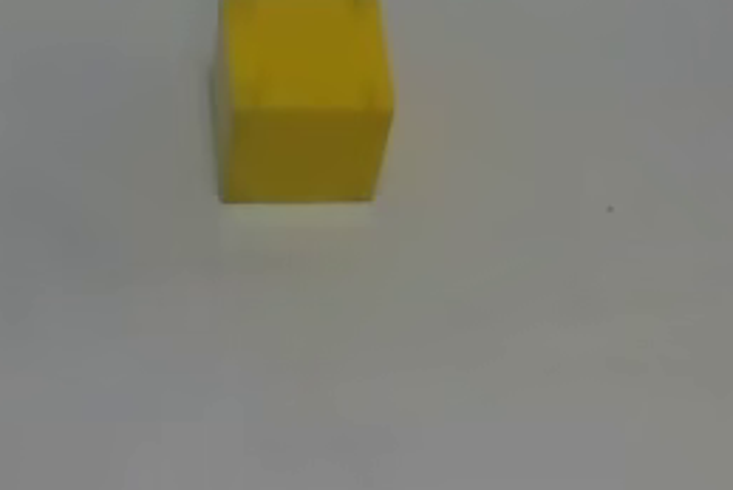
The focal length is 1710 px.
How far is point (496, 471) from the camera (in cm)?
40.1
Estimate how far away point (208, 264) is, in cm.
43.0
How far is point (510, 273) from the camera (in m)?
0.435
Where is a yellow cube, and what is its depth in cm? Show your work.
Position in the image: (301, 92)
Edge pixels: (216, 93), (391, 93)
Size in pixels = 391 − 216 = 175 px
True size ≈ 4.3 cm
Distance from the camera = focal length × true size / size in pixels = 1710 × 4.3 / 175 = 42.0 cm
